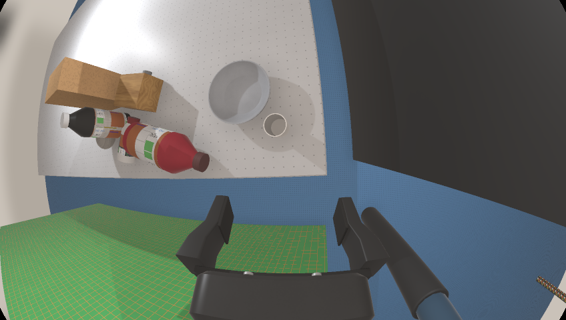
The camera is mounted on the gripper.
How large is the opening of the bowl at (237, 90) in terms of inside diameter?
Approx. 10.2 cm

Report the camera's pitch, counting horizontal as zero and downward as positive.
Approx. 79 deg

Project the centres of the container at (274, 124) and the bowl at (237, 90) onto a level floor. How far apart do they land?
Approx. 8.5 cm

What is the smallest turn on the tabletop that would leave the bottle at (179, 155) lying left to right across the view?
Approx. 15 deg

